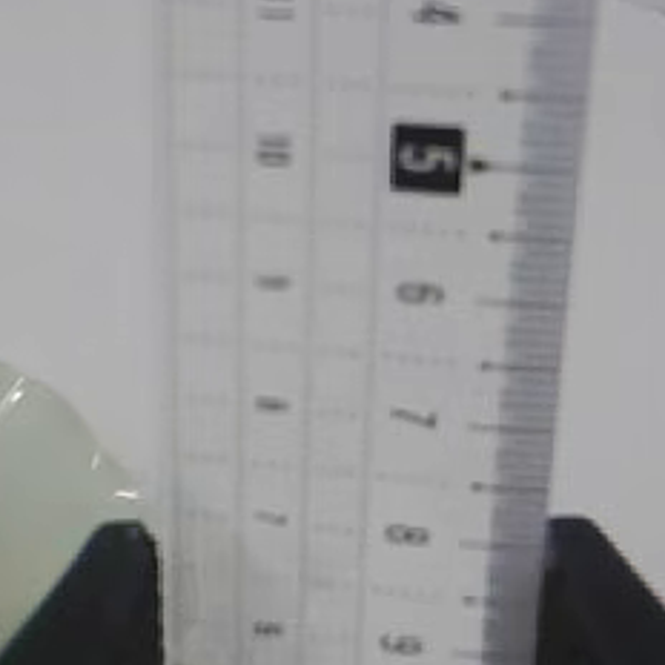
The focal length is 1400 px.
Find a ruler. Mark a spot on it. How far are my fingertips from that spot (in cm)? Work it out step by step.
Where the fingertips would meet: at (335, 561), depth ≈ 12.1 cm
Ruler: at (388, 293), depth ≈ 9.9 cm
Forward = object depth - fingertip depth = 9.9 - 12.1 = -2.2 cm
Right of the fingertips ≈ 0.4 cm
Down from the fingertips ≈ -2.4 cm
Straight-line distance = sqrt(forward^2 + right^2 + down^2) = sqrt((-2.2)^2 + 0.4^2 + (-2.4)^2) = 3.3 cm
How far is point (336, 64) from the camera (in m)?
0.094
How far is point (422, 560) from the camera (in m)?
0.108
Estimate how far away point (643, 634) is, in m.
0.095
